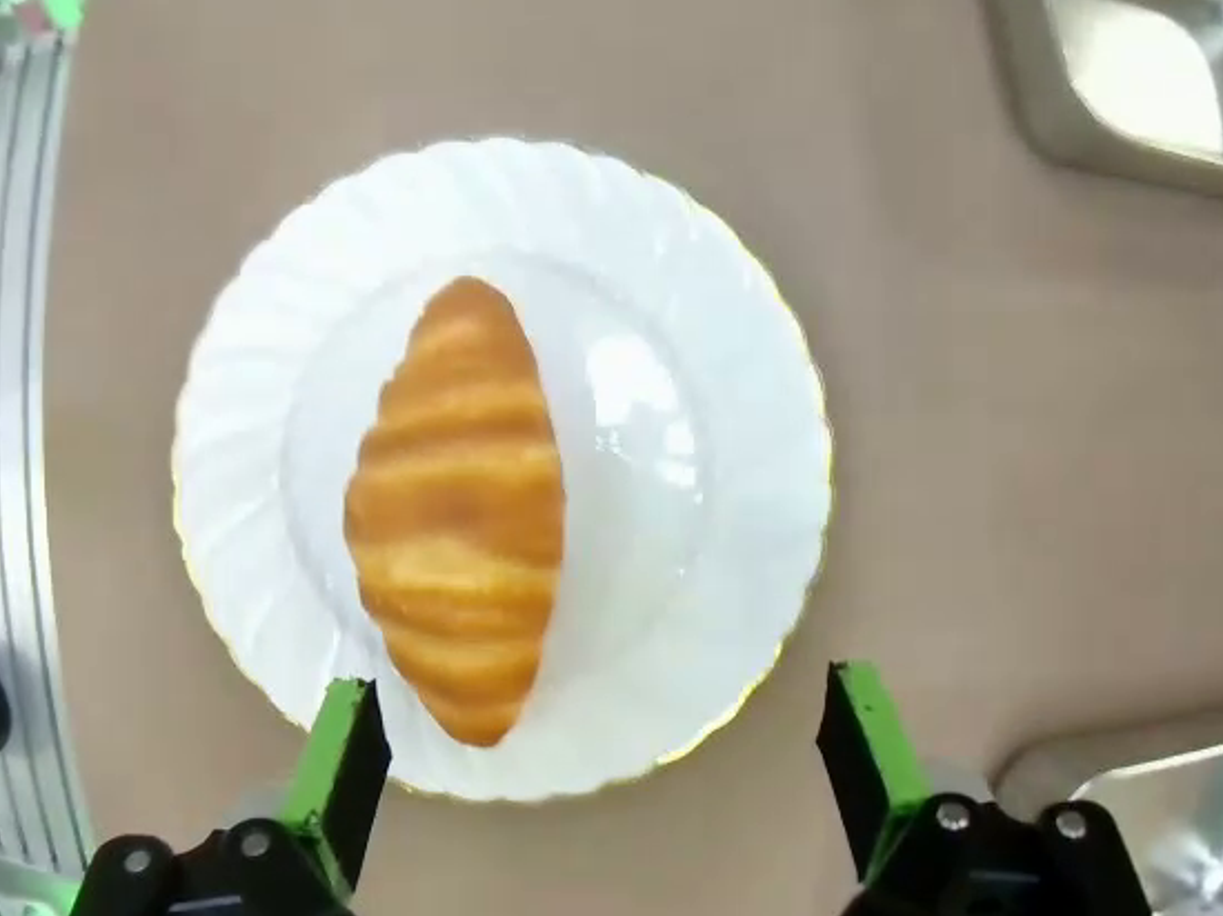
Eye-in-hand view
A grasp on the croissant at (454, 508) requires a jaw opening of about 6.5 cm.
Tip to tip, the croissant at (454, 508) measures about 14.2 cm.
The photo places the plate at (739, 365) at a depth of 25.4 cm.
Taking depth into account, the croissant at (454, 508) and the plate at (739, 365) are 10.2 cm apart.
